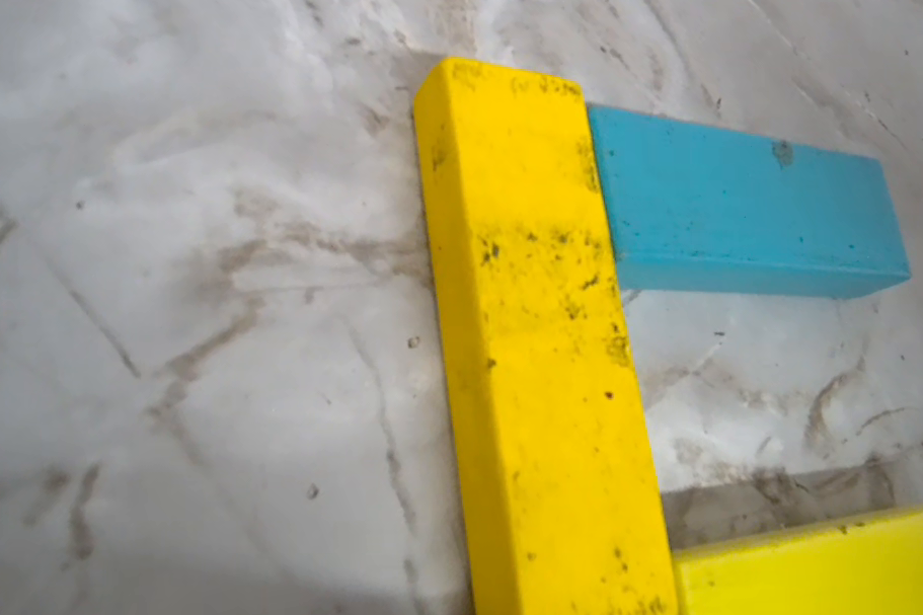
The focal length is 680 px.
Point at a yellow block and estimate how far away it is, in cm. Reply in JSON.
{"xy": [548, 416], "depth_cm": 10.5}
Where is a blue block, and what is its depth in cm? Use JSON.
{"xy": [731, 210], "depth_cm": 13.7}
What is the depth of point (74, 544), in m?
0.09
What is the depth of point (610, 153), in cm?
12.6
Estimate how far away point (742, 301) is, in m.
0.15
